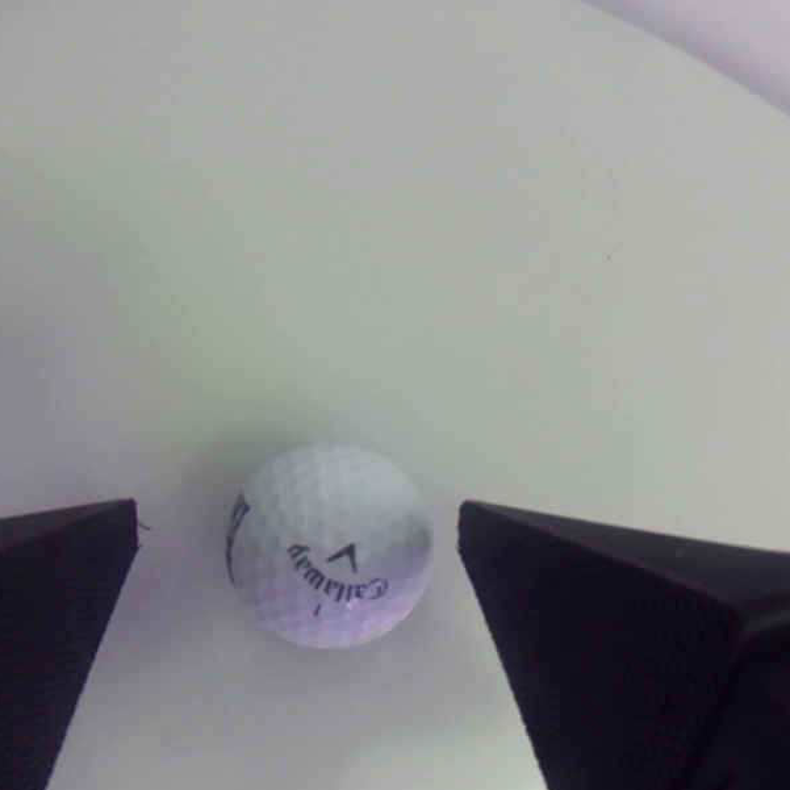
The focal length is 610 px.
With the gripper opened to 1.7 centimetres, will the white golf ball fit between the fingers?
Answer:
nope
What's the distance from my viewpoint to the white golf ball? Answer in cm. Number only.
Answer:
9.8
